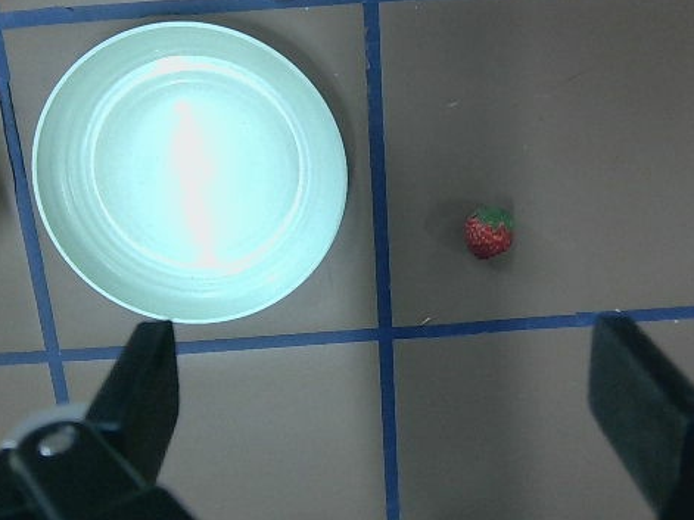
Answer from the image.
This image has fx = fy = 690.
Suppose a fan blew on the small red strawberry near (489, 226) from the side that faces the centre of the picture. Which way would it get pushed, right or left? right
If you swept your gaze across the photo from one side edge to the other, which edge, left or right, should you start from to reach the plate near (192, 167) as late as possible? right
